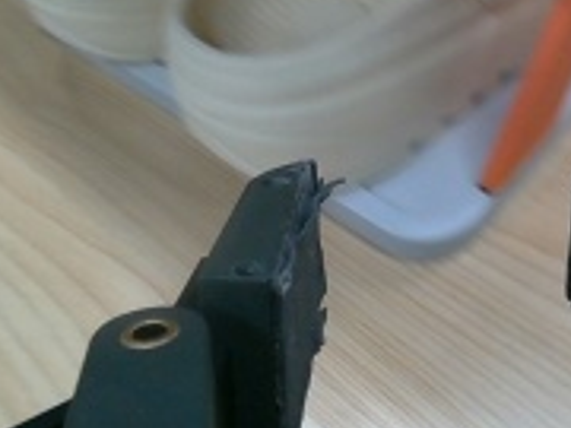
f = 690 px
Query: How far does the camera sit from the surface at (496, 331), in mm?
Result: 201
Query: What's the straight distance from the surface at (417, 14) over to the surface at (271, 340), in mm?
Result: 148
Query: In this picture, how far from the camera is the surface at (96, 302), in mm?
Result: 236
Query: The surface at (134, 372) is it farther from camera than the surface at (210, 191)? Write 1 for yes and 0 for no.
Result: 0
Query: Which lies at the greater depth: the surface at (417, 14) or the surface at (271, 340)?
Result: surface at (417, 14)
